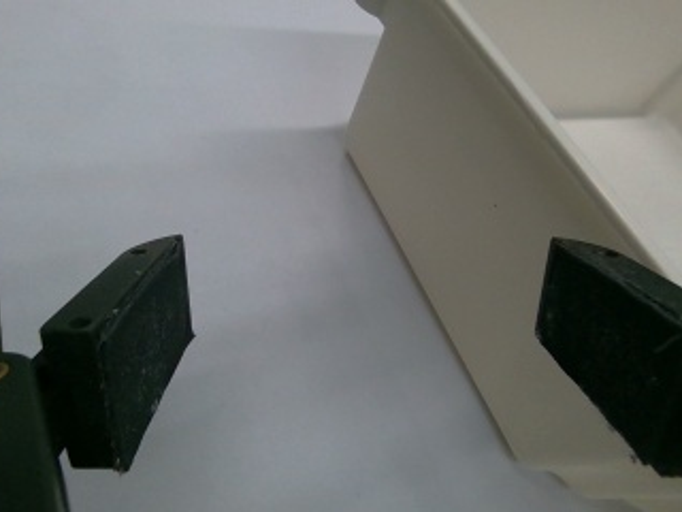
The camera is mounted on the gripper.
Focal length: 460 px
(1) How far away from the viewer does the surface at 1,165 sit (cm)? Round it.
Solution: 15 centimetres from the camera.
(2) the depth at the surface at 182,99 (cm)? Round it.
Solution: Roughly 19 centimetres.
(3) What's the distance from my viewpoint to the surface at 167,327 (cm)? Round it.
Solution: Around 8 centimetres.
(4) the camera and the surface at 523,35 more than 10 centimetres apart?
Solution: Yes.
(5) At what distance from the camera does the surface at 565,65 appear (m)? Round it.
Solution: Its depth is about 0.25 metres.
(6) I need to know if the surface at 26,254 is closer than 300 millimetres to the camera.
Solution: Yes.
